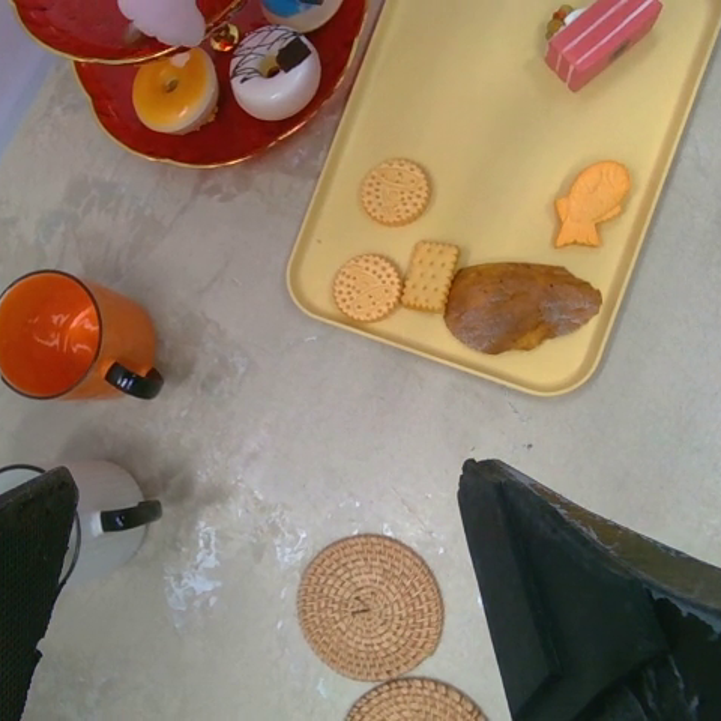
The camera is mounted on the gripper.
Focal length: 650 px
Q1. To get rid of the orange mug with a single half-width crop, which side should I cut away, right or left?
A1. left

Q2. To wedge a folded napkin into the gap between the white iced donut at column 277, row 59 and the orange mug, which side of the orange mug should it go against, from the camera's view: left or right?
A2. right

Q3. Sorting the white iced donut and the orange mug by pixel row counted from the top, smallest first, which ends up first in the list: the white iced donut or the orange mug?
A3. the white iced donut

